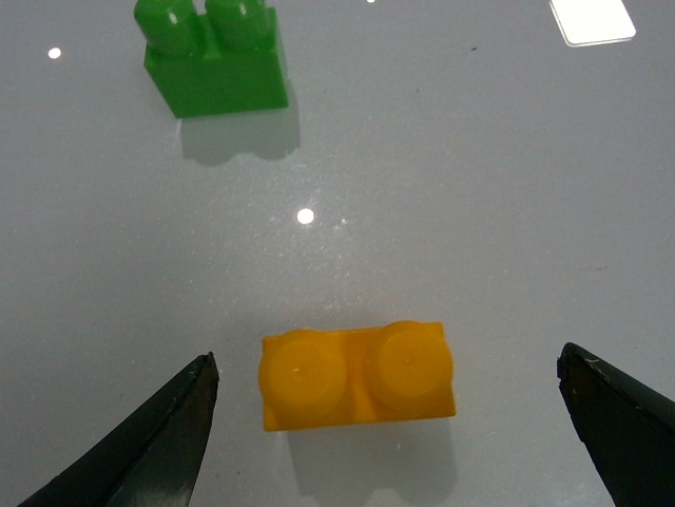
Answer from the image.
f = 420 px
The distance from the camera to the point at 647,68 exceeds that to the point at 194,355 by 54 mm.
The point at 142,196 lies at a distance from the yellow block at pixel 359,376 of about 164 mm.
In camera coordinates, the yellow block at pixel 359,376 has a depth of 137 mm.
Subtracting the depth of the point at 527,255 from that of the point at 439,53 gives 53 mm.
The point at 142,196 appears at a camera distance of 230 mm.
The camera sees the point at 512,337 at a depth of 192 mm.
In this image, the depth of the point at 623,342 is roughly 190 mm.
